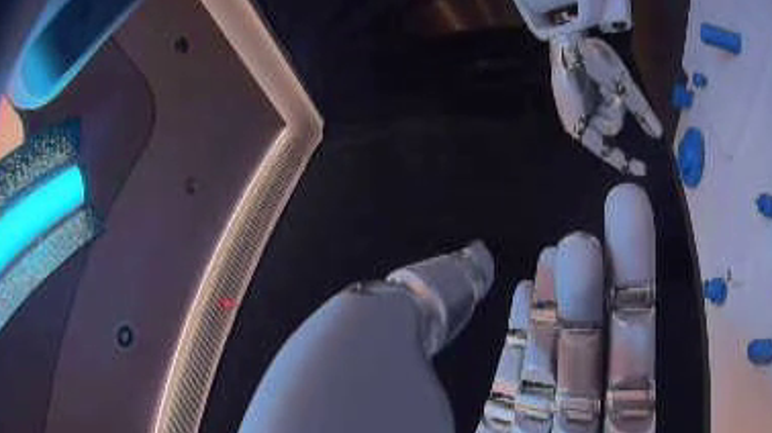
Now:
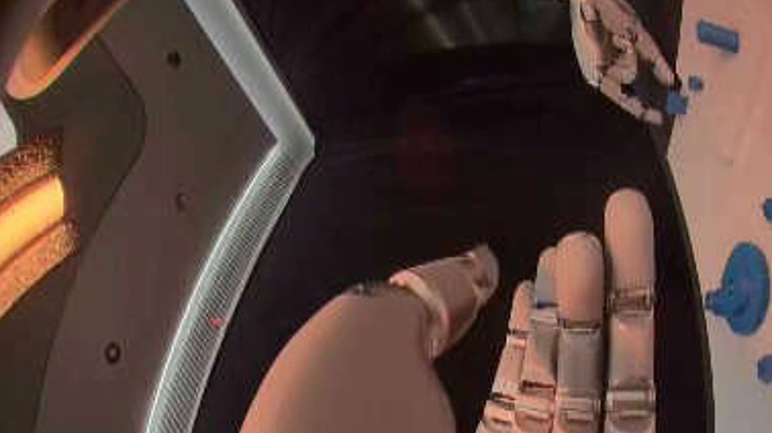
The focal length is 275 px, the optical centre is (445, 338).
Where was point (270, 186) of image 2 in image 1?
[279, 169]
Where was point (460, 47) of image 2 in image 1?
[470, 30]
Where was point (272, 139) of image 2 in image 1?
[281, 123]
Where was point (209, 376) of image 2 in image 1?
[219, 356]
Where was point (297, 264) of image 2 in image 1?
[306, 245]
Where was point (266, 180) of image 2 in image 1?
[275, 163]
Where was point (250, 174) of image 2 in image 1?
[259, 157]
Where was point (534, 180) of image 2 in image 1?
[540, 165]
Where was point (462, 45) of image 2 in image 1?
[472, 28]
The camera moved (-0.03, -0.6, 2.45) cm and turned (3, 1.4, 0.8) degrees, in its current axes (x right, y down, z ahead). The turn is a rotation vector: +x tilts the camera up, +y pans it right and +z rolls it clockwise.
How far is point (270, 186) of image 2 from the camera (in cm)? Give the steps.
Match in image 1: (279, 169)
Lens distortion: too large to triangulate
Estimated depth ~ 133.4 cm
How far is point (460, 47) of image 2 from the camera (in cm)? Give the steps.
Match in image 1: (470, 30)
Lens distortion: too large to triangulate
Estimated depth ~ 106.9 cm
